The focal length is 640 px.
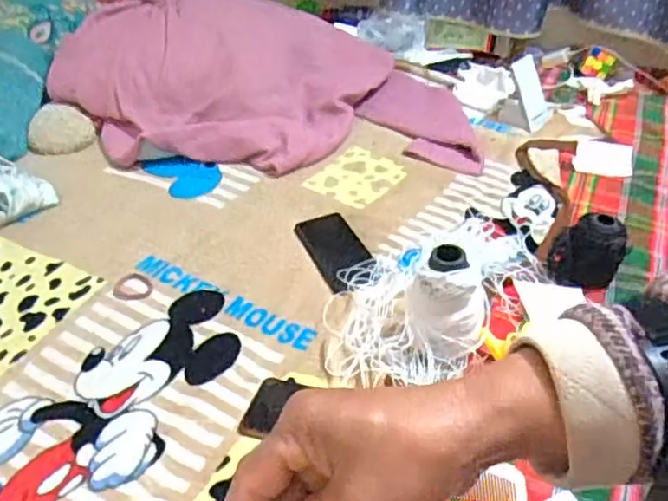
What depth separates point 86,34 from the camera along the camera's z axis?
126.5 centimetres

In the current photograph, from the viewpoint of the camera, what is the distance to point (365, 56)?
4.459 ft

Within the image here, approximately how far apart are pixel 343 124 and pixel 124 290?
0.513m

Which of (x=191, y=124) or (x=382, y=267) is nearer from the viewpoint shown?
(x=382, y=267)

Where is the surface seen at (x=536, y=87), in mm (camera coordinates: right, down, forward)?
(392, -314, 1241)

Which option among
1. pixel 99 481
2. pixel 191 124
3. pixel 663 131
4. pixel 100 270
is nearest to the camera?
pixel 99 481

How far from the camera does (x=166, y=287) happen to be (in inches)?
33.25

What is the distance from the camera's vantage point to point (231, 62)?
3.936 feet

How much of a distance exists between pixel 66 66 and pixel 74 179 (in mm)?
301

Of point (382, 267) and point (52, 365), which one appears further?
point (382, 267)

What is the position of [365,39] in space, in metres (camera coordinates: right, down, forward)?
(0.069, -0.469, 1.428)

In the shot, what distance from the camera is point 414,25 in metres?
1.425

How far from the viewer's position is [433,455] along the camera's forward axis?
272mm

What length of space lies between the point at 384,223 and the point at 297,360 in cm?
29.1

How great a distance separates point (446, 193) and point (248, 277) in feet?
1.156

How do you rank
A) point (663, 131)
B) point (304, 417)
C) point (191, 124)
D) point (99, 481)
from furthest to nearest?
point (663, 131) → point (191, 124) → point (99, 481) → point (304, 417)

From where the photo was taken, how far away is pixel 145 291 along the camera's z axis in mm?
834

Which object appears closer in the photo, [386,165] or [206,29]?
[386,165]

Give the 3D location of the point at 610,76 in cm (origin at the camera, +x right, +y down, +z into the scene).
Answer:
(58.1, -36.5, 134.9)

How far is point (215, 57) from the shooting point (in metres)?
1.192

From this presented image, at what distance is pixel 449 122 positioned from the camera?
1183 millimetres

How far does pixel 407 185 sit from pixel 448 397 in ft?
2.509

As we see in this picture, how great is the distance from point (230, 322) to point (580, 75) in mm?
956
